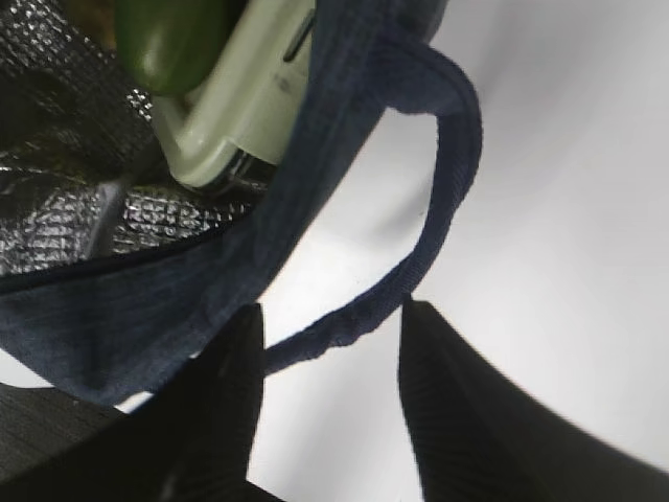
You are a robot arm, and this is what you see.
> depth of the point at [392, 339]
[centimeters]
Depth: 29.6 cm.
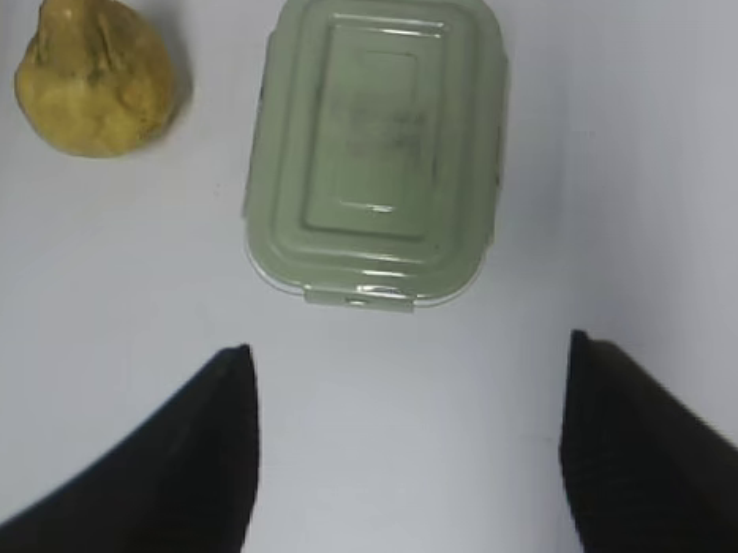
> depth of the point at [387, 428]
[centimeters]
Depth: 36.7 cm.
